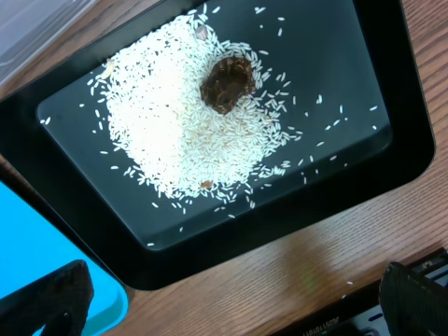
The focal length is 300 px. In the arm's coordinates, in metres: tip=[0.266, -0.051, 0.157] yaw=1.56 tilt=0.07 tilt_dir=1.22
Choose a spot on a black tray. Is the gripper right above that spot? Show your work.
Black tray: pixel (385, 153)
Going straight down, the gripper lands at: (223, 122)
Gap right in the picture ~ 0.136 m
Gap up in the picture ~ -0.029 m
Picture right, in the arm's axes = (cos(yaw), sin(yaw)) = (cos(1.56), sin(1.56)) = (0.011, 1.000)
Picture up, in the arm's axes = (-sin(yaw), cos(yaw)) = (-1.000, 0.011)
Move = gap right * picture right + gap up * picture up = 0.136 * (0.011, 1.000) + (-0.029) * (-1.000, 0.011) = (0.030, 0.136) m
New position = tip + move = (0.266, -0.051) + (0.030, 0.136) = (0.296, 0.085) m
Length of the move = sqrt(0.030**2 + 0.136**2) = 0.139 m
Lined up (within 0.02 m)? 0.139 >= 0.02, so no
